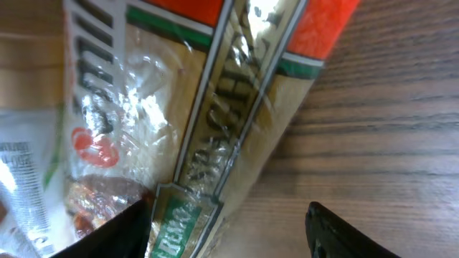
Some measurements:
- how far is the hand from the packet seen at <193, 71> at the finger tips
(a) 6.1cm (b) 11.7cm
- (a)
